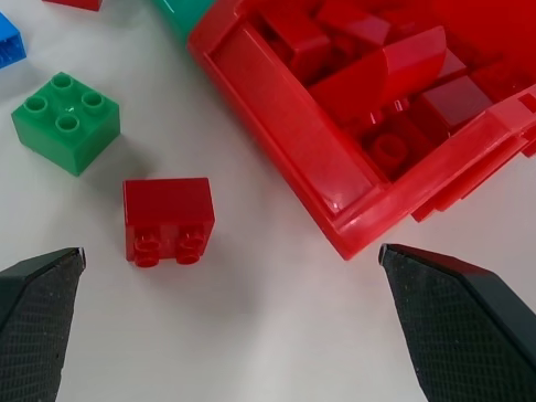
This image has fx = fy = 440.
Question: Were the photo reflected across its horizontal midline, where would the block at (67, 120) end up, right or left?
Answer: Left

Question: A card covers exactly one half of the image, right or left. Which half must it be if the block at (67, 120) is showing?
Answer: Right

